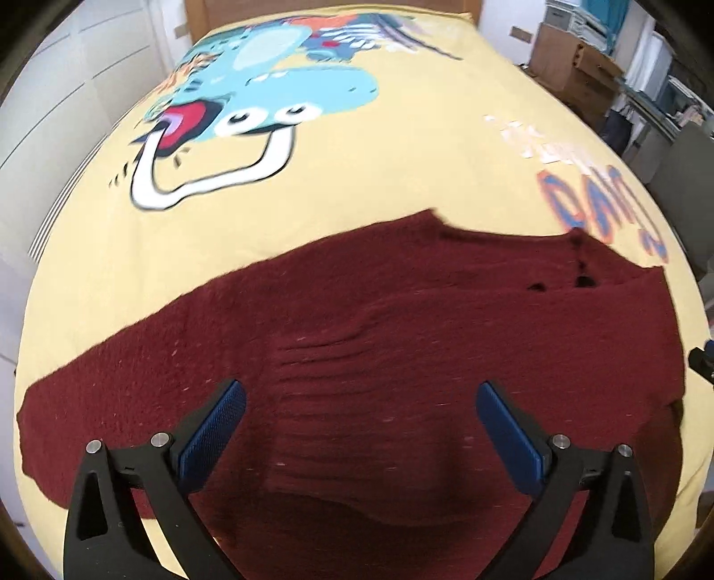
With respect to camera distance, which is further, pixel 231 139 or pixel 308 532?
pixel 231 139

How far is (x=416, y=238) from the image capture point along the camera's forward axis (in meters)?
0.193

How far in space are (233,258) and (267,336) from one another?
0.275 feet

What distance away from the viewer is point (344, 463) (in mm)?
142

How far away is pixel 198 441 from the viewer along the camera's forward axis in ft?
0.217

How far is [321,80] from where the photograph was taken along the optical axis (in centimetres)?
38.5

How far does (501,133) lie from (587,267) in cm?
24.5

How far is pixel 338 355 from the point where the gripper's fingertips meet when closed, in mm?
38

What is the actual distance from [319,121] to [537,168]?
298 millimetres

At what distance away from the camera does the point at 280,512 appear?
0.412 ft

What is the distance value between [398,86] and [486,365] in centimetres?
47.3

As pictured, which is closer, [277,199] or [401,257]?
[401,257]

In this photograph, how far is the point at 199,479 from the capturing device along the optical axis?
0.060 m

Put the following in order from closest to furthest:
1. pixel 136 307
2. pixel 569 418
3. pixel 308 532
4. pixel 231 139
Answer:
pixel 308 532, pixel 569 418, pixel 136 307, pixel 231 139

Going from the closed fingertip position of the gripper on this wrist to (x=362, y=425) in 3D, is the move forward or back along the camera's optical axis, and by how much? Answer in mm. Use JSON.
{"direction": "forward", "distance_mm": 22}

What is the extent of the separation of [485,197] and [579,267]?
11.9cm

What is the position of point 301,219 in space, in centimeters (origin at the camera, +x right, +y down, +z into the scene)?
(-5.0, -6.9, 22.5)

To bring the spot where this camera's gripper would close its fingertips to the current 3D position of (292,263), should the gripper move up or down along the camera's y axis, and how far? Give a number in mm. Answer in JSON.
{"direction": "up", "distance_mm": 60}

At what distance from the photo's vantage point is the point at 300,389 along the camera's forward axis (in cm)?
15.8

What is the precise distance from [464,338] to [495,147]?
28.0 centimetres

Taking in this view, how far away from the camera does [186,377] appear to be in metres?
0.154

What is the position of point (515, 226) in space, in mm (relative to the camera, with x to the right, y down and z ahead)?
(150, -70, 227)

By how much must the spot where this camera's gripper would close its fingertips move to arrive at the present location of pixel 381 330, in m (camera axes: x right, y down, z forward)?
(0.014, -0.015, 0.043)

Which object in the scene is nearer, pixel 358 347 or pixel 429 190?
pixel 358 347

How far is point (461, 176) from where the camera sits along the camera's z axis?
256 millimetres

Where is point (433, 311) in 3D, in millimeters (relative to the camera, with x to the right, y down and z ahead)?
(50, 8, 179)

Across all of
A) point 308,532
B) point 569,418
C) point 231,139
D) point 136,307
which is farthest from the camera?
point 231,139
